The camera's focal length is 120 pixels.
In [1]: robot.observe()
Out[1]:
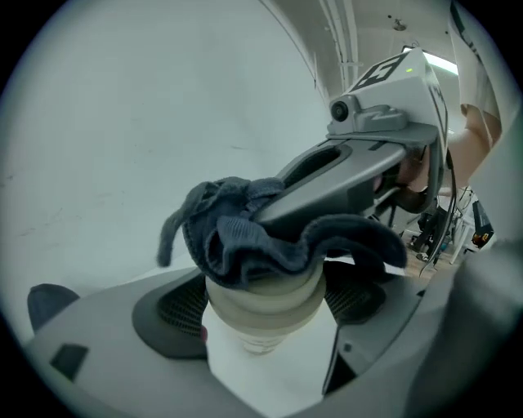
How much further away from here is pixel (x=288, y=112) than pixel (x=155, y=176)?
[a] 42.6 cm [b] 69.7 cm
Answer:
[a]
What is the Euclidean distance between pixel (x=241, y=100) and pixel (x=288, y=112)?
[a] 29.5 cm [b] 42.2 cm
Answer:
[b]
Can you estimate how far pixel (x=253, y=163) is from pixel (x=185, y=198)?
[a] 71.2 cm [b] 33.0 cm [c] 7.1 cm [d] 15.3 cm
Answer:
[b]
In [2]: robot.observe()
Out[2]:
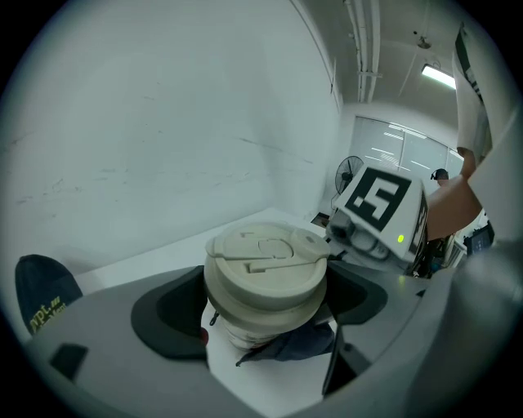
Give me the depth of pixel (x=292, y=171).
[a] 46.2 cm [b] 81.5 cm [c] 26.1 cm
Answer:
[b]
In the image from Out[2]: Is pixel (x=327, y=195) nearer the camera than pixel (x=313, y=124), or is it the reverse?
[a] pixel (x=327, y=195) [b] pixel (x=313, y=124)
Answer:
[b]
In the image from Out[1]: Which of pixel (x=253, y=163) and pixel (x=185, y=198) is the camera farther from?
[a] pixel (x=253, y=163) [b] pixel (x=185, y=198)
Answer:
[a]
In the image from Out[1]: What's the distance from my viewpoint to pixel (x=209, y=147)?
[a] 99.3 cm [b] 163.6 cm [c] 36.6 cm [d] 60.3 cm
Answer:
[c]
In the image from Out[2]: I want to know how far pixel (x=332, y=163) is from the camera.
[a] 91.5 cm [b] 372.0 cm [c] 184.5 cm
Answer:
[c]
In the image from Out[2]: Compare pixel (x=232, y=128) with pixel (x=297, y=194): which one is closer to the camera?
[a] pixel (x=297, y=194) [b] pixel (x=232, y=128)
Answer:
[b]
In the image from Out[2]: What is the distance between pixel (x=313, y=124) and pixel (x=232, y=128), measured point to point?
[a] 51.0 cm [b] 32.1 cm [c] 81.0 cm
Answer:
[c]
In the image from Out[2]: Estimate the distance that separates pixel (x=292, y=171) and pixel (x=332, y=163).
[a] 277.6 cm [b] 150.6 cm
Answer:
[b]
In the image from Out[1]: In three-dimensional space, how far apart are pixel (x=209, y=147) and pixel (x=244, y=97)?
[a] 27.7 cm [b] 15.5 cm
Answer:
[a]
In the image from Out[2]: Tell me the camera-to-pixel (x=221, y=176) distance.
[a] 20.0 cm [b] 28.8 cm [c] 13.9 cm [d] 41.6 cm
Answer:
[d]
